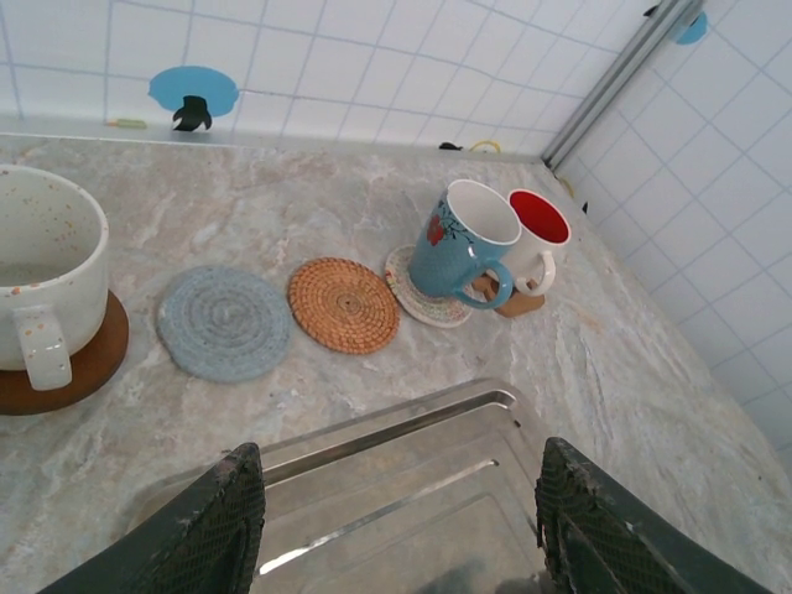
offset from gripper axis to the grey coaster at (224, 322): left: 137 mm / down: 120 mm
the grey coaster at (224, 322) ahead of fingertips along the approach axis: 262 mm
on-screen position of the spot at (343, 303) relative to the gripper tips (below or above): above
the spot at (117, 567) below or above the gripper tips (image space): below
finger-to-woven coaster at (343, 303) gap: 358 mm
